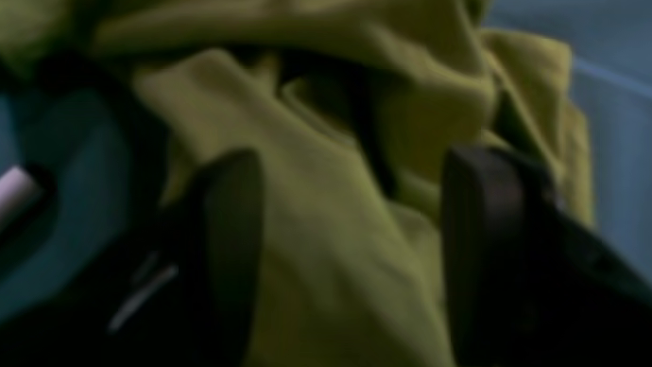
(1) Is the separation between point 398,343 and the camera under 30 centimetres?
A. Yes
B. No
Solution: A. Yes
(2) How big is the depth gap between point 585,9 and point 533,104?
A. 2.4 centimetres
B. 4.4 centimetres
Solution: B. 4.4 centimetres
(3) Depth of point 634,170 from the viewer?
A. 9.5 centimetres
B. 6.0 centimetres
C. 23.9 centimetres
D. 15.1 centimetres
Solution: C. 23.9 centimetres
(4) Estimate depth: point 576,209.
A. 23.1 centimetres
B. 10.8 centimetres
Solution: A. 23.1 centimetres
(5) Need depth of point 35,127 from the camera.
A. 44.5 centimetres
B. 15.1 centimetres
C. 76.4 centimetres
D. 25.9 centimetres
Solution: D. 25.9 centimetres
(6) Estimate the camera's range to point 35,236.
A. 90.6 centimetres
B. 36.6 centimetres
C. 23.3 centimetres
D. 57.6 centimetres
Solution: C. 23.3 centimetres
